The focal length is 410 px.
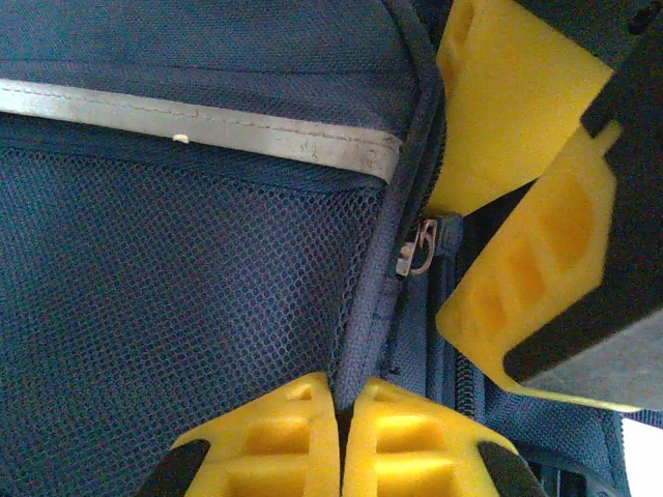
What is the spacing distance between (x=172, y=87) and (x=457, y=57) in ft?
0.252

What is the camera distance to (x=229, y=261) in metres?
0.108

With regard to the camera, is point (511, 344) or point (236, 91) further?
point (236, 91)

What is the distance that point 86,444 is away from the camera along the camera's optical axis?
0.102 m

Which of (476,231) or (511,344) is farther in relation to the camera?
(476,231)

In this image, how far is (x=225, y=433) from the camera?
6.7 cm

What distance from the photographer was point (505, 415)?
12.6 cm

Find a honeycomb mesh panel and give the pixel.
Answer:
[176, 311]

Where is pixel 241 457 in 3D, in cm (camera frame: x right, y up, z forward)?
(-1.3, -3.1, 6.1)

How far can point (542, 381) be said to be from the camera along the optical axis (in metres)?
0.061

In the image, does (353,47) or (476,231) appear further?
(476,231)

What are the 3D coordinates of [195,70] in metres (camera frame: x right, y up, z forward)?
(-0.039, 0.052, 0.118)

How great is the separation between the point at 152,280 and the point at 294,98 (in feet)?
0.203

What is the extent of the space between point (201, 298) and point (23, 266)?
5.9 cm

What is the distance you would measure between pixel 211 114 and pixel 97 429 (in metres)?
0.086

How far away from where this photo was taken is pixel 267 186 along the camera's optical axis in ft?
0.360

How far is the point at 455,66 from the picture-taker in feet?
0.298

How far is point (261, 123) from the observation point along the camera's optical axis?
10.3 centimetres
